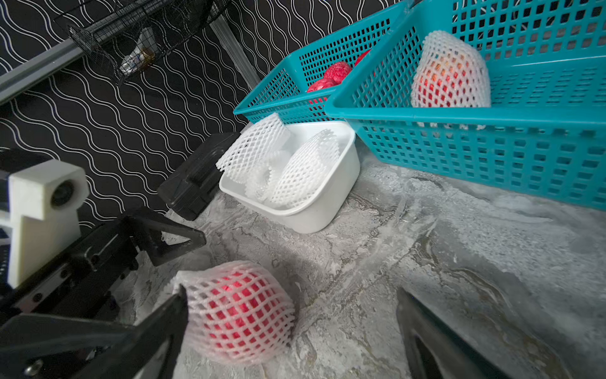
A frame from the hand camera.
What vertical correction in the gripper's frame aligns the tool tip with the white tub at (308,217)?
Down by 59 millimetres
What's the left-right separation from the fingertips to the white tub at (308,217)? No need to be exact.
Right by 15 millimetres
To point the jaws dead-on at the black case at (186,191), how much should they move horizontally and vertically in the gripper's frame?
Left by 241 millimetres, down by 133 millimetres
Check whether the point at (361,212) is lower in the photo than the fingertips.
No
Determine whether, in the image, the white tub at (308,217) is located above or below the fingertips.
Above
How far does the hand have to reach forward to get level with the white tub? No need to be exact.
About 150 millimetres
